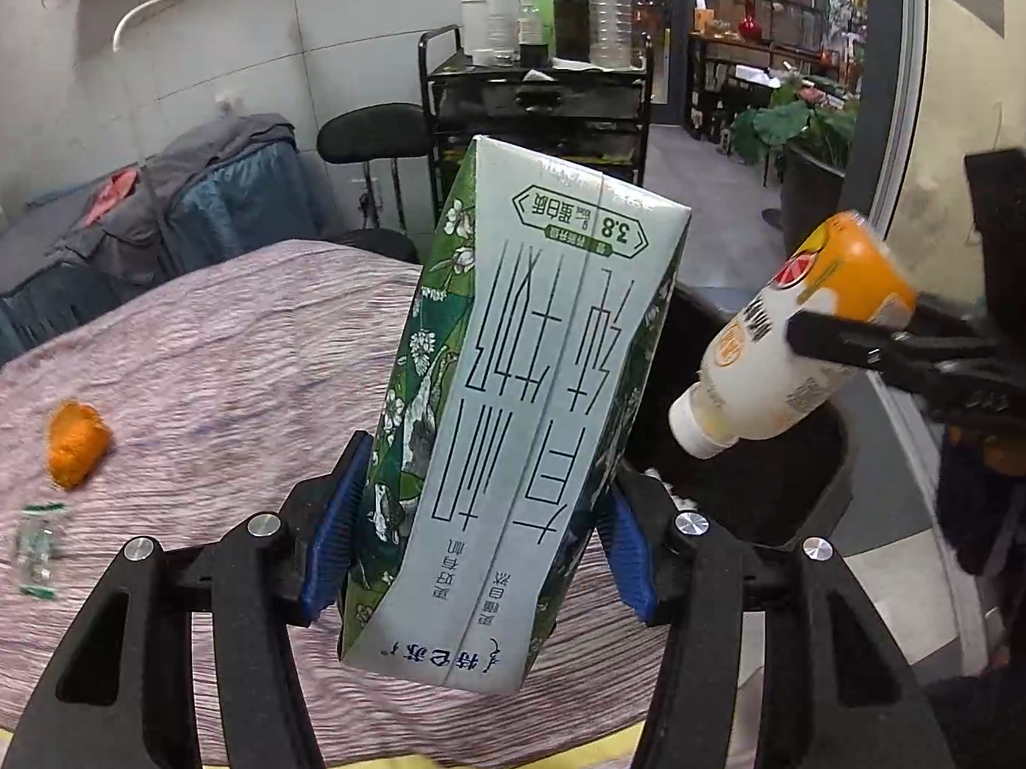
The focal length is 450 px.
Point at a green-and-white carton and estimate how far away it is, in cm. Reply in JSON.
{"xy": [516, 388], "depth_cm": 7.6}
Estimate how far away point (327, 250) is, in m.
0.40
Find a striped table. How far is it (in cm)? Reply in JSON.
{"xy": [207, 360], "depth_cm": 29.9}
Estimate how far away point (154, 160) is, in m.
0.71
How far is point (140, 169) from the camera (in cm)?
67.5
